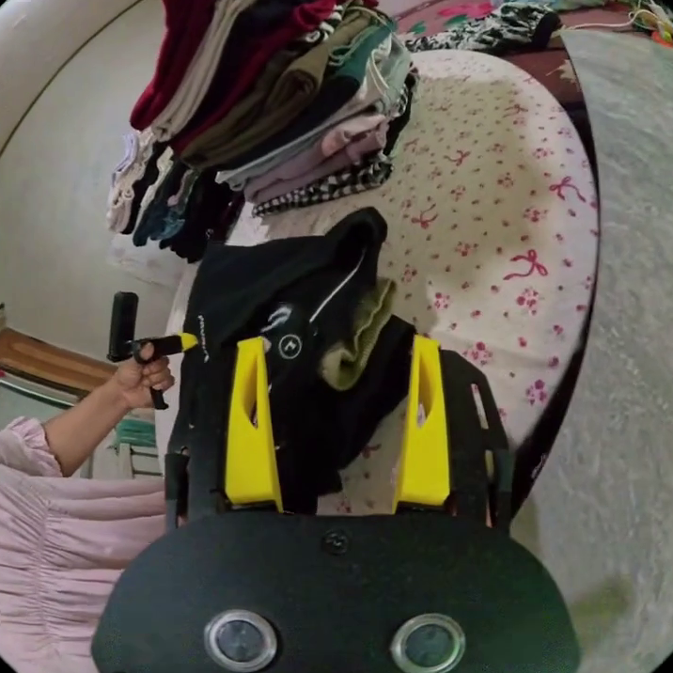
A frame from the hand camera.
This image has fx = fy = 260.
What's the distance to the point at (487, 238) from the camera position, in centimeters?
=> 23.1 cm
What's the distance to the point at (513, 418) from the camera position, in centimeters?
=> 17.4 cm
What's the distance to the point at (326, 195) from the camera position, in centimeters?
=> 44.8 cm
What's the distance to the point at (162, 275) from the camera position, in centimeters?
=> 229.5 cm
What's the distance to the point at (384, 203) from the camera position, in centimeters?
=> 34.8 cm
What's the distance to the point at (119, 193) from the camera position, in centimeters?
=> 60.8 cm
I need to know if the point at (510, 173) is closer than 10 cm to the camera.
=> No
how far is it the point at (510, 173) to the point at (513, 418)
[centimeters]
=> 25.8 cm
